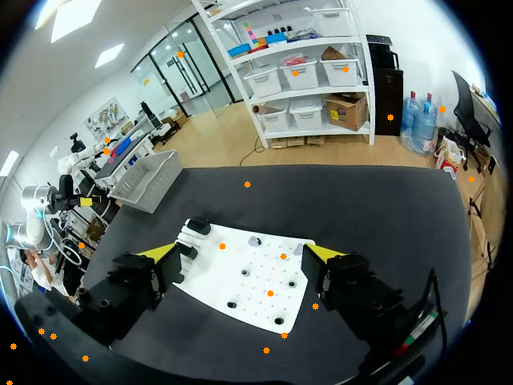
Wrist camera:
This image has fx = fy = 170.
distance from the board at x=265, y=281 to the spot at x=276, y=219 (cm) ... 12
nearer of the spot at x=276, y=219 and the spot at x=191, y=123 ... spot at x=276, y=219
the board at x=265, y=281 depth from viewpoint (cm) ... 24
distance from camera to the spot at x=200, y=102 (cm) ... 370
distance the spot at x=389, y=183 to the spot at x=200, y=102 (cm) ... 427
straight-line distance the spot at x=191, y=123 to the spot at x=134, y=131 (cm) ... 170
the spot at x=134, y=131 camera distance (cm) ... 366
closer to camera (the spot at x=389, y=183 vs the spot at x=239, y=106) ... spot at x=389, y=183
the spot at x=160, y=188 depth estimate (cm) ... 52
